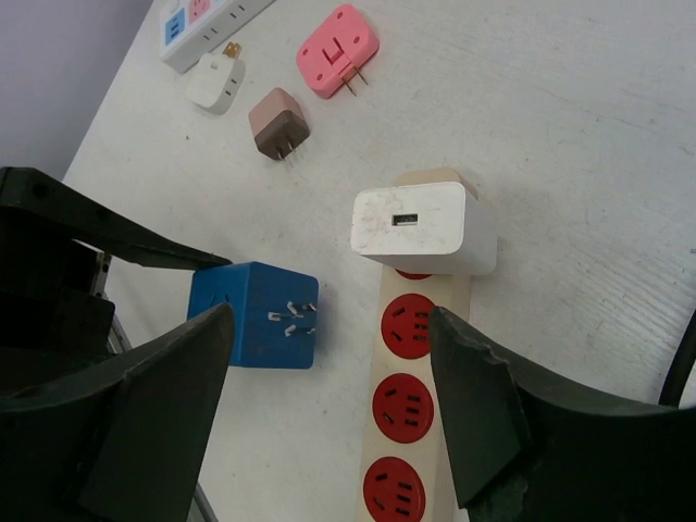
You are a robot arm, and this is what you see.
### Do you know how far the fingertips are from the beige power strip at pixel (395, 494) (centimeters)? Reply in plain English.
Approximately 13.1 cm.

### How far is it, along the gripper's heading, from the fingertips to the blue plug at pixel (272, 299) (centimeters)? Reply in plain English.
Roughly 6.2 cm ahead of the tips.

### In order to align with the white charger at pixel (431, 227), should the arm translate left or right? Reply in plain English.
Easy: right.

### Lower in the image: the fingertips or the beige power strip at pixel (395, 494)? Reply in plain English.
The beige power strip at pixel (395, 494) is lower in the image.

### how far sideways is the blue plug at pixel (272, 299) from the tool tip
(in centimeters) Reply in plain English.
About 3.9 cm left.

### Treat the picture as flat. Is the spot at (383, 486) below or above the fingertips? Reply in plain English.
In the picture, the spot at (383, 486) is below the fingertips.

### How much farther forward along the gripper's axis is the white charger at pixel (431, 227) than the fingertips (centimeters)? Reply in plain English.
4.5 cm more.

